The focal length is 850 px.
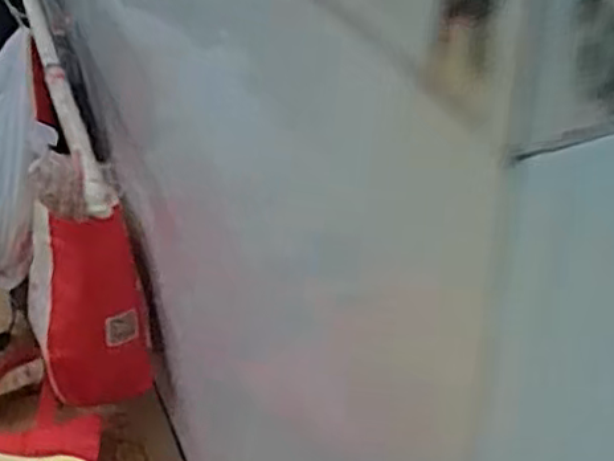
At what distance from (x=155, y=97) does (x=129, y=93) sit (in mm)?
37

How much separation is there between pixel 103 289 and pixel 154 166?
19.4 centimetres

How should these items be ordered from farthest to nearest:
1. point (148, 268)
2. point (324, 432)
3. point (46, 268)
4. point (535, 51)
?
point (324, 432), point (148, 268), point (46, 268), point (535, 51)

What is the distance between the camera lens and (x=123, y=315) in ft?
3.76

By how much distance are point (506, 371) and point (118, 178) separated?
0.69 m

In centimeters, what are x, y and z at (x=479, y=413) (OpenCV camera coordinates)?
(30.2, 32.1, 150.6)

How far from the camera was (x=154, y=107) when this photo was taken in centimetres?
120.1

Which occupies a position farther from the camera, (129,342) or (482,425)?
(482,425)

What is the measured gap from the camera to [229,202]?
1.24m

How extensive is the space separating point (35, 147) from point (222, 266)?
0.34 metres

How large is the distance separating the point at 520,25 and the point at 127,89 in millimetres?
1007

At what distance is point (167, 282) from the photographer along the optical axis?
4.256 ft

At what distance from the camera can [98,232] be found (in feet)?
3.66

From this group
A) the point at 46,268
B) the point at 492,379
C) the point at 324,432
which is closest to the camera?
the point at 46,268

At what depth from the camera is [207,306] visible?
1.38 metres

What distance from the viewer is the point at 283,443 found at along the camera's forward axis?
62.05 inches

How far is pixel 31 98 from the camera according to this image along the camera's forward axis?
1.18 metres

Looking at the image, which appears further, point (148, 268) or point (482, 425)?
point (482, 425)

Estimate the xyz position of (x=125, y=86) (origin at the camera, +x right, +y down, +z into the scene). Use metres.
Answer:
(-0.256, -0.202, 1.195)

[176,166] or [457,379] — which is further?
[457,379]

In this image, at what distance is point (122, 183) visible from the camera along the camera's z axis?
1.23 m

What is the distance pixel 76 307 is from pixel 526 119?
99.2 centimetres

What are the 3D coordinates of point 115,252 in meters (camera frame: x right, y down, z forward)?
(-0.253, 0.029, 1.122)
